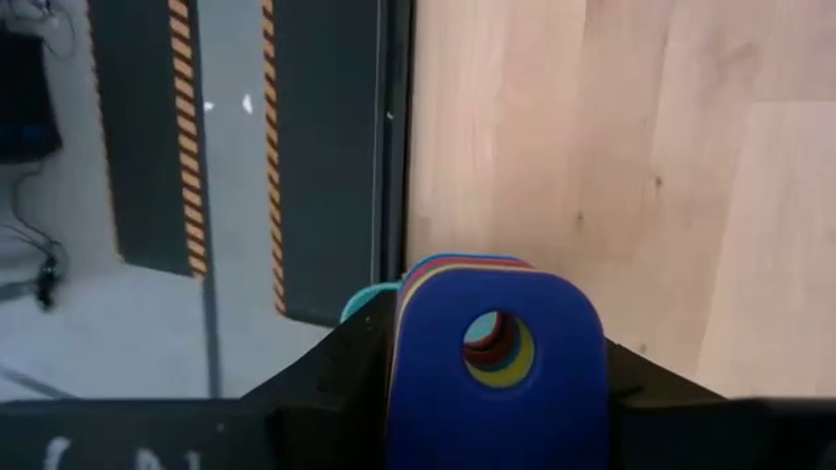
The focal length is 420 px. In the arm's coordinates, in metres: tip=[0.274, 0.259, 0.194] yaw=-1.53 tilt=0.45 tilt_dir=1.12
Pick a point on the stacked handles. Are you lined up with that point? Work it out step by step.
Stacked handles: pixel (431, 353)
Going straight down, the gripper lands at: (551, 228)
Error right in the picture: about 0.010 m (measured parallel to the ground, though from here the point appears left of the landing spot)
Error up in the picture: about 0.009 m (measured parallel to the ground, though from here the point appears below the landing spot)
Picture right, in the arm's axes = (cos(yaw), sin(yaw)) = (cos(-1.53), sin(-1.53)) = (0.041, -0.999)
Picture up, in the arm's axes = (-sin(yaw), cos(yaw)) = (0.999, 0.041)
Move = error right * picture right + error up * picture up = 0.010 * (0.041, -0.999) + 0.009 * (0.999, 0.041) = (0.009, -0.010) m
New position = tip + move = (0.274, 0.259) + (0.009, -0.010) = (0.283, 0.249) m
Length of the move = sqrt(0.009^2 + (-0.010)^2) = 0.013 m
Lined up (within 0.02 m)? 0.013 < 0.02, so yes
